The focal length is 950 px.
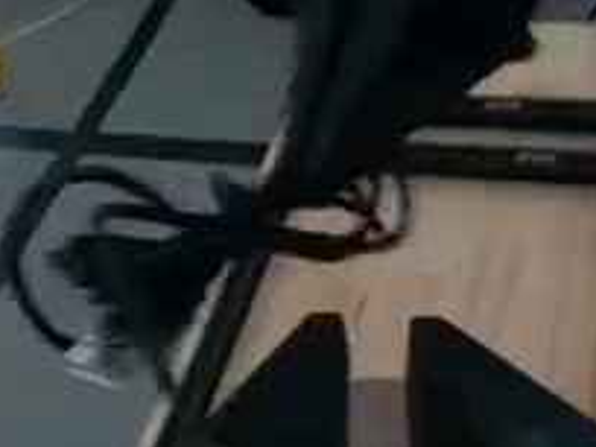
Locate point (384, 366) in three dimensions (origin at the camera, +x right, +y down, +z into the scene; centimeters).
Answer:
(5.9, 9.7, 64.9)

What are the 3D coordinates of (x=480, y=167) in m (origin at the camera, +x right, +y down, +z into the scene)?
(0.141, -0.043, 0.733)

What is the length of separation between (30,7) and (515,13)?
9.025 feet

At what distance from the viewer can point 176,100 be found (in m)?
2.34

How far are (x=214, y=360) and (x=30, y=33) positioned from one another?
2236 mm

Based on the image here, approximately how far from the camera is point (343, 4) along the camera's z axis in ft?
0.85

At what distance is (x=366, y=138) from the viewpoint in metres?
0.25

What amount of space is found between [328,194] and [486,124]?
0.53m

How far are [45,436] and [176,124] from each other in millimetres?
842

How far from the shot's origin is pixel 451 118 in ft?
2.51

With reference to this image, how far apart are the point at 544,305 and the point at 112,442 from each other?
1225mm

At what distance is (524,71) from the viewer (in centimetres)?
79.3

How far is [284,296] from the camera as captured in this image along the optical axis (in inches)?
28.01

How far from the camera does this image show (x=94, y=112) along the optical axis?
238.9 cm

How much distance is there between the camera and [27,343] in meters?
1.92

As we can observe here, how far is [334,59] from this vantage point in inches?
10.11

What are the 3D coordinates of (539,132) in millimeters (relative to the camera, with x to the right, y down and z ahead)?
(189, -72, 743)
